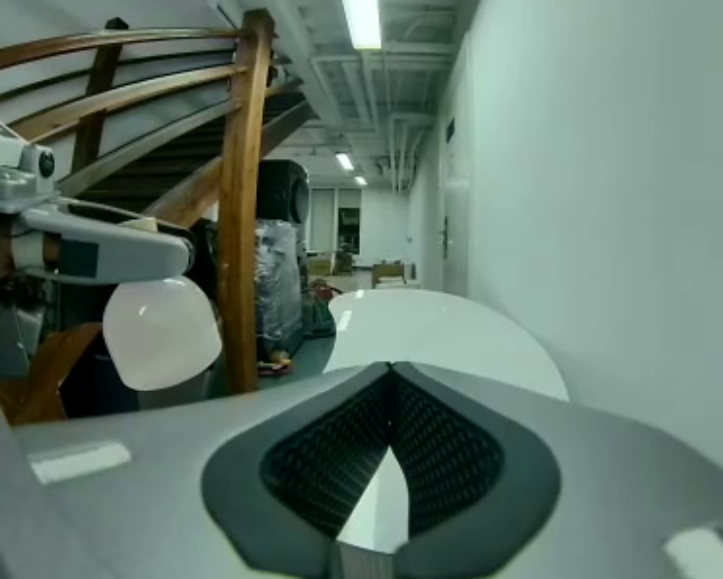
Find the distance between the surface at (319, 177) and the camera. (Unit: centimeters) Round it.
356 cm
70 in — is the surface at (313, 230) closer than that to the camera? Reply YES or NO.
NO
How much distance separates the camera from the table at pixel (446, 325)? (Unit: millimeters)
882 mm
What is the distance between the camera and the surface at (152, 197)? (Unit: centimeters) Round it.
113 cm
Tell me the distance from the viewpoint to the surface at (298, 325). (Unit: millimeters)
2332 mm
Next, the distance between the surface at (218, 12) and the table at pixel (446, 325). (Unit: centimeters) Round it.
437 cm
